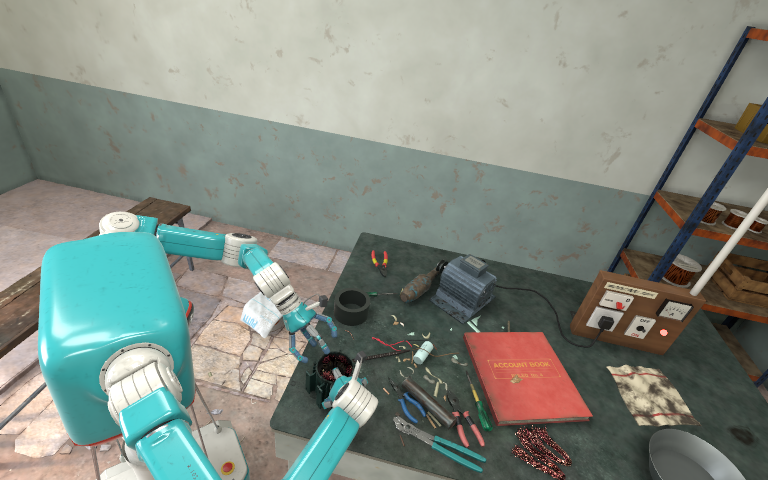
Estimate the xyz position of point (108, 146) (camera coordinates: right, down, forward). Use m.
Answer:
(-2.067, -0.702, 2.930)

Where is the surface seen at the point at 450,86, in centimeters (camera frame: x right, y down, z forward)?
(38.0, -87.8, 223.2)

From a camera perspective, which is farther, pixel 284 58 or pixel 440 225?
pixel 440 225

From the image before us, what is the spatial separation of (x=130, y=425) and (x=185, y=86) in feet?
8.102

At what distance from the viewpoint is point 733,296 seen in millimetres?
2167

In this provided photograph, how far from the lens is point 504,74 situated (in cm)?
214.5

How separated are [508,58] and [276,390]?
2115 mm

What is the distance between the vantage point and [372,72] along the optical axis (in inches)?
89.61

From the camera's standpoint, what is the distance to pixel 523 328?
1.326 metres

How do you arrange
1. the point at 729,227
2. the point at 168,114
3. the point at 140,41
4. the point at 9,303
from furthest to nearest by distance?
the point at 168,114 > the point at 140,41 > the point at 729,227 > the point at 9,303

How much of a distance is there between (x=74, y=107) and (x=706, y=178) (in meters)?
4.146

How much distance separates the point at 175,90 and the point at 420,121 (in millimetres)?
1637

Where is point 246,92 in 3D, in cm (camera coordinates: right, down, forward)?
(-87.8, -94.2, 249.2)

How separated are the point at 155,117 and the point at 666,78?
3.126 metres

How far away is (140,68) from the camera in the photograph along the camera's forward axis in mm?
2549

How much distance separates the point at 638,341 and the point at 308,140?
2.110 m

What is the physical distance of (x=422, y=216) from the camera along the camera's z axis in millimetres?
2714

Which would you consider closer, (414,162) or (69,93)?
(414,162)

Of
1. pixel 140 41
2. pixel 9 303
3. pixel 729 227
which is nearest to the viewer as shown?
pixel 9 303

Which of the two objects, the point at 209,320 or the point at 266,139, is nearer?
the point at 209,320

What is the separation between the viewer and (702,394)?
3.899 feet

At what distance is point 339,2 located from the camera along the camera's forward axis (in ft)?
6.952

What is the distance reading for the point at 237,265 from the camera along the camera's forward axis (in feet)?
3.806
